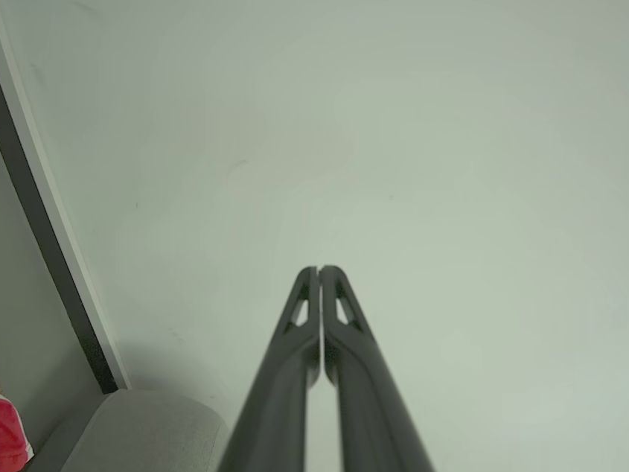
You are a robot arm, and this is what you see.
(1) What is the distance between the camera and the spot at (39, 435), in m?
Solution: The camera is 0.630 m from the spot at (39, 435).
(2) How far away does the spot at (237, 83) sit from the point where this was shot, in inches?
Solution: 20.4 in or so.
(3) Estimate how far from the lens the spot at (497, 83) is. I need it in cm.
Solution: Its depth is about 51.0 cm.
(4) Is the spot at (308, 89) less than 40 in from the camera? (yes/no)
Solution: Yes
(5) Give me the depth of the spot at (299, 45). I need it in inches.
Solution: 19.4 in or so.
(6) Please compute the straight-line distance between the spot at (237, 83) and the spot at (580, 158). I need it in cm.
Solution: Best guess: 52.9 cm.
